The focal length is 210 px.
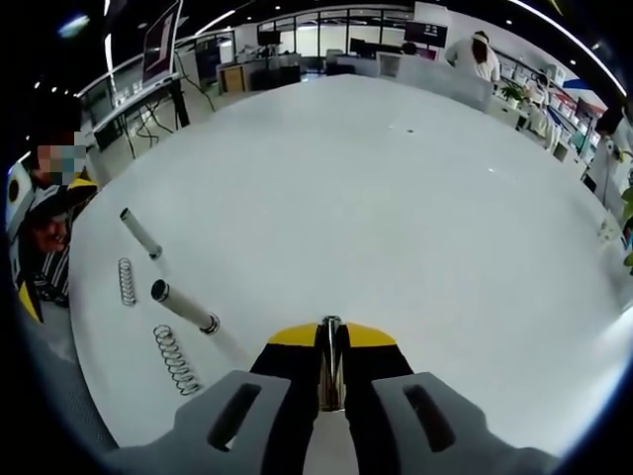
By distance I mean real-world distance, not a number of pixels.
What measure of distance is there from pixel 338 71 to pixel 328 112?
397.5 cm

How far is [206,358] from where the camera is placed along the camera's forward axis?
10.4 cm

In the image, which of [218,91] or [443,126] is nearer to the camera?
[443,126]

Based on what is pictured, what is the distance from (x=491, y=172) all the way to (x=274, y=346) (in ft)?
1.22

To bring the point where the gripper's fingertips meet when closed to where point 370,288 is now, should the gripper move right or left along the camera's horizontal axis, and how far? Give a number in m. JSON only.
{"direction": "right", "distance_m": 0.028}

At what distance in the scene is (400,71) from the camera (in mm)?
759

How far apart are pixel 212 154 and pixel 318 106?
271mm

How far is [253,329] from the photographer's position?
121 mm

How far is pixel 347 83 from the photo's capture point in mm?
645

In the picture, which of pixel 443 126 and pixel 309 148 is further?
pixel 443 126

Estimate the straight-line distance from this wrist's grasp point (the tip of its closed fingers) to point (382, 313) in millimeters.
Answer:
35

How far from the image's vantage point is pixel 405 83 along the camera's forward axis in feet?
2.57

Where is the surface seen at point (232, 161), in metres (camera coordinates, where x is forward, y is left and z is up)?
(0.256, 0.125, 0.098)

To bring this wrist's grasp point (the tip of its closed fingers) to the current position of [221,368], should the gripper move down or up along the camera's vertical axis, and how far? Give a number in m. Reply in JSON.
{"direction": "down", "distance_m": 0.025}

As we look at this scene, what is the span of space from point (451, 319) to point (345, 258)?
0.304 ft

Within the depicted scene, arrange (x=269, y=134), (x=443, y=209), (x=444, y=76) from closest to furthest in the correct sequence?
(x=443, y=209) → (x=269, y=134) → (x=444, y=76)

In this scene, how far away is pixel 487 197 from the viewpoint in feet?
0.68

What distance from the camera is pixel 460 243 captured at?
0.531ft

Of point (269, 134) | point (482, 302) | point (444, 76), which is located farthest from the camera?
point (444, 76)

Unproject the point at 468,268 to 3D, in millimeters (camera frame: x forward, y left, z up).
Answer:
(145, -122, -30)

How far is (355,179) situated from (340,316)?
147 mm

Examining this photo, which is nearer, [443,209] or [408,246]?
[408,246]

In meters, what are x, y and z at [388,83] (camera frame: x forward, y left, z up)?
(0.732, -0.286, 0.670)

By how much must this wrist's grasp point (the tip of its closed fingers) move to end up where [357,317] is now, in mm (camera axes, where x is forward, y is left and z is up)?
(1, -17, 8)

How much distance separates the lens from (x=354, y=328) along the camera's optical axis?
0.335 feet

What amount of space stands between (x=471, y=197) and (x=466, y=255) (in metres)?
0.10

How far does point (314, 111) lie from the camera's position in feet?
1.28
